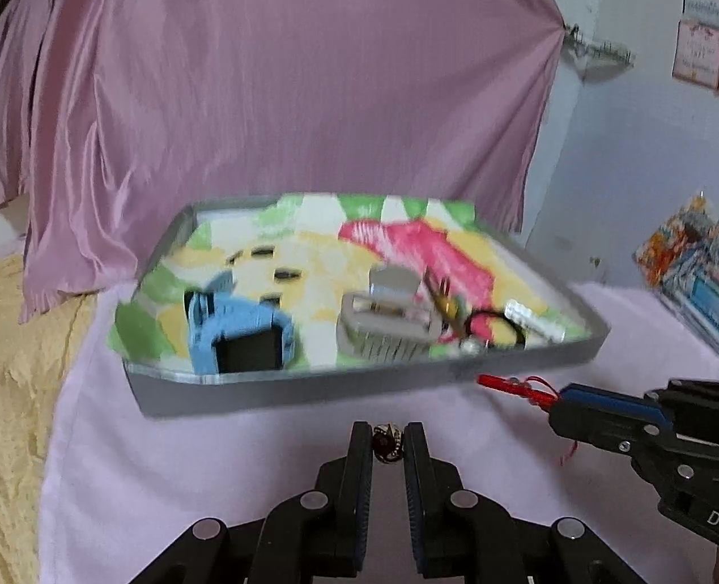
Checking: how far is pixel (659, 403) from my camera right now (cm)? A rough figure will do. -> 12 centimetres
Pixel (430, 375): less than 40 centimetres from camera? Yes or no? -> yes
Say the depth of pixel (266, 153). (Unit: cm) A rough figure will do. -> 86 centimetres
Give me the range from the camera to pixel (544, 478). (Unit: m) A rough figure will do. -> 0.16 metres
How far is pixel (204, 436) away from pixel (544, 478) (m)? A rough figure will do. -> 0.19 metres
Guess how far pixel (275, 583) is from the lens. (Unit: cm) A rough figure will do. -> 5 centimetres
